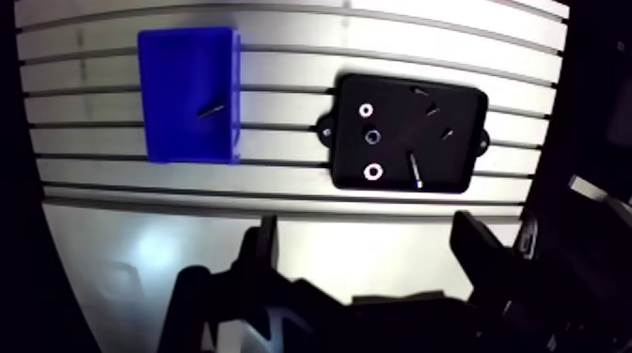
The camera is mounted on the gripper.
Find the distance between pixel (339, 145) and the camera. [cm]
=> 45.9 centimeters
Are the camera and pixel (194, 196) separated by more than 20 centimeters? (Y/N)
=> Y
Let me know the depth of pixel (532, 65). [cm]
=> 41.1 centimeters
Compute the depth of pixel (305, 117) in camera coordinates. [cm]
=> 44.8 centimeters
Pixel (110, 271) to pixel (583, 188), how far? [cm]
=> 210.7 centimeters
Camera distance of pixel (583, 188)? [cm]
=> 152.6 centimeters
